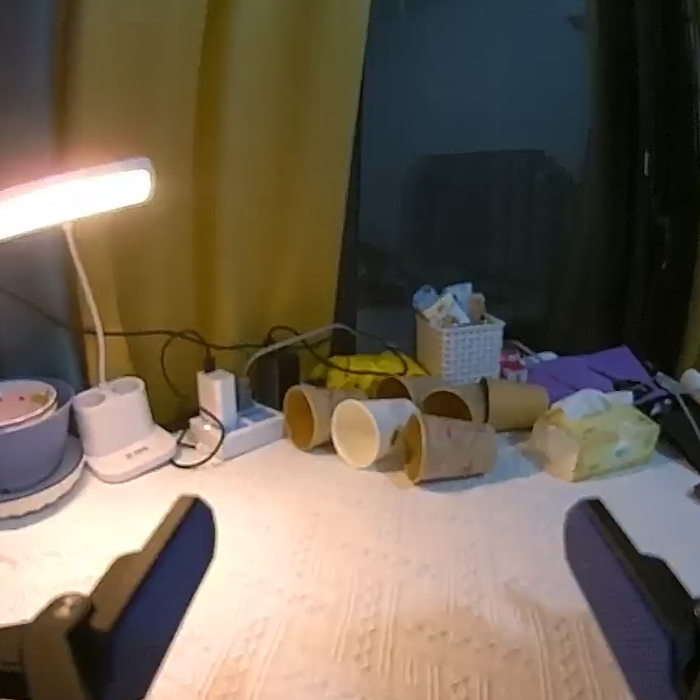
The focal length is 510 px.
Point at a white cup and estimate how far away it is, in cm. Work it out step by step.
Pixel: (371, 429)
Opposite edges: (330, 434), (402, 434)
Size in the image = 402 - 330 = 72 px
Physical size ≈ 7.9 cm
Depth = focal length * physical size / size in the image = 510 * 7.9 / 72 = 56.0 cm
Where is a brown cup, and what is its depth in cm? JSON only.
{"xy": [450, 447], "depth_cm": 48.4}
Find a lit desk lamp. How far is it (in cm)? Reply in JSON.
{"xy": [68, 202], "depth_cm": 32.1}
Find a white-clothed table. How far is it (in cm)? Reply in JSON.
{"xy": [357, 664], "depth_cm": 28.7}
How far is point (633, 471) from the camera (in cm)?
51.5
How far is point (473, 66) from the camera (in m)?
0.900
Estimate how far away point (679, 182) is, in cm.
99.9
